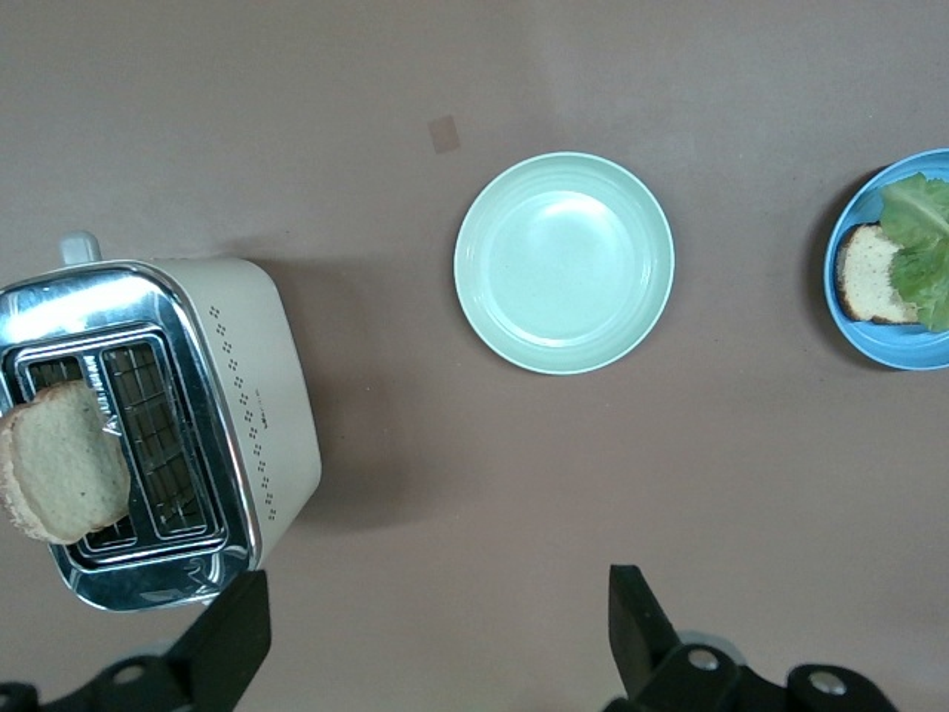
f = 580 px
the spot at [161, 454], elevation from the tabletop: 16 centimetres
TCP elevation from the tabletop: 40 centimetres
